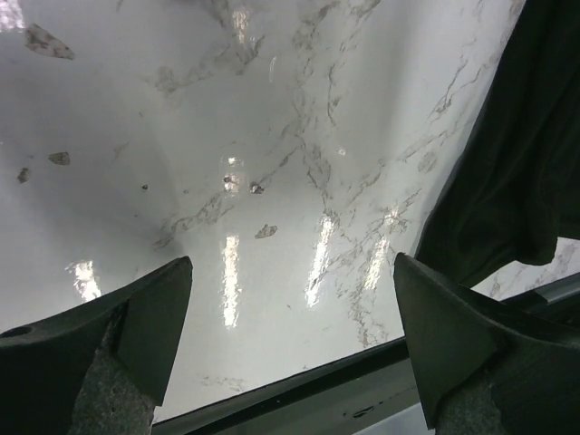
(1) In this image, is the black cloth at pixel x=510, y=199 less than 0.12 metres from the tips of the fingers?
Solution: No
